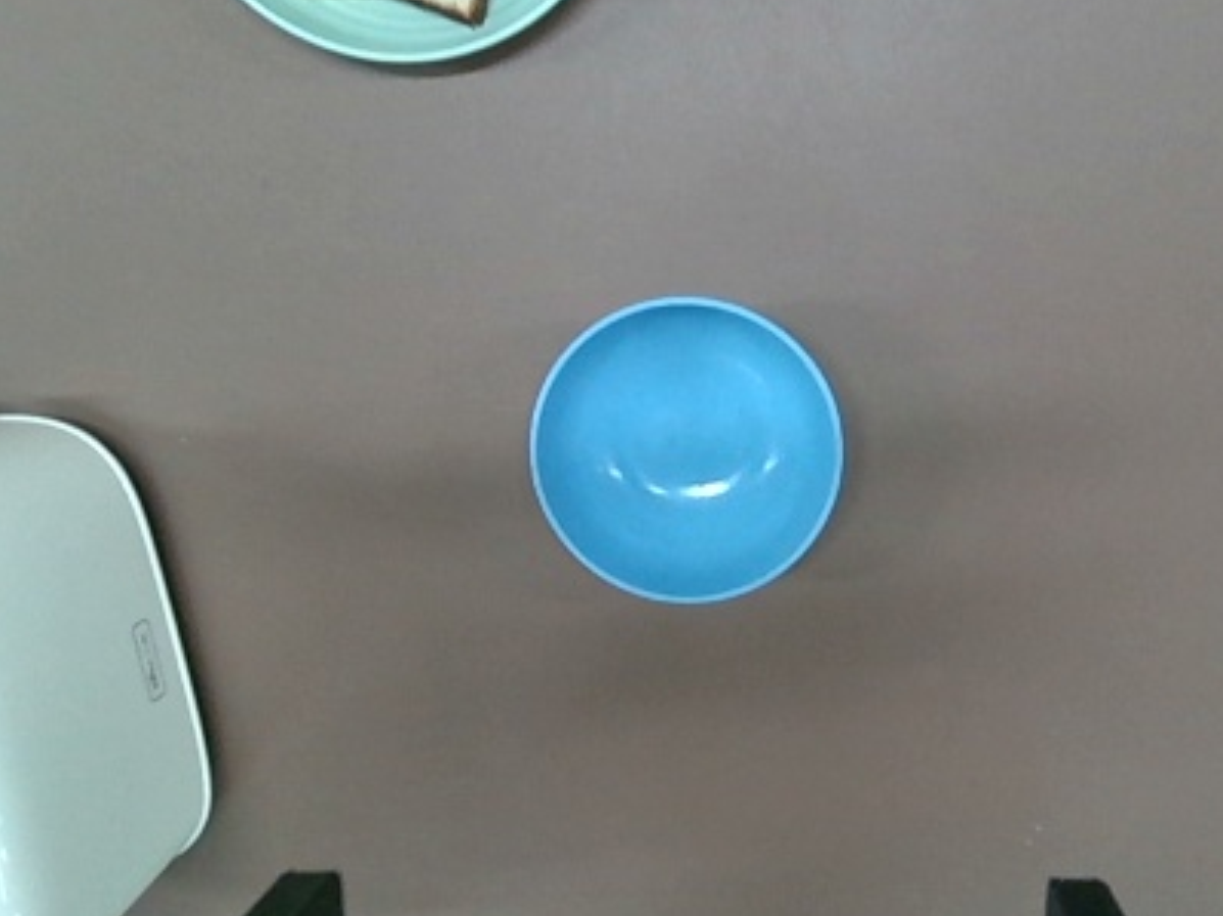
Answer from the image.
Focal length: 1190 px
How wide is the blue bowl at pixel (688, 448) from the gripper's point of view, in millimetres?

It measures about 136 millimetres.

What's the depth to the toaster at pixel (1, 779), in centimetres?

43.3 centimetres or so.

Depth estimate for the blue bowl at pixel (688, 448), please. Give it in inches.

I'd say 21.7 inches.

